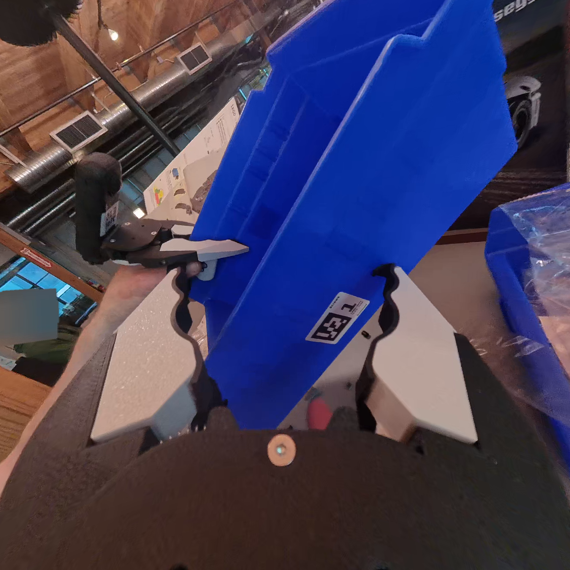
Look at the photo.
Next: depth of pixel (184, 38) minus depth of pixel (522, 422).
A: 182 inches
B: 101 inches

A

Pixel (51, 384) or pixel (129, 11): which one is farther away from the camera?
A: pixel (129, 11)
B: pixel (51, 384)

A

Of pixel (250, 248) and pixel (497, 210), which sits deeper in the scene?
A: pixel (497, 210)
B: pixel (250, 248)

B

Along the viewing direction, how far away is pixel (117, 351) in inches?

3 inches

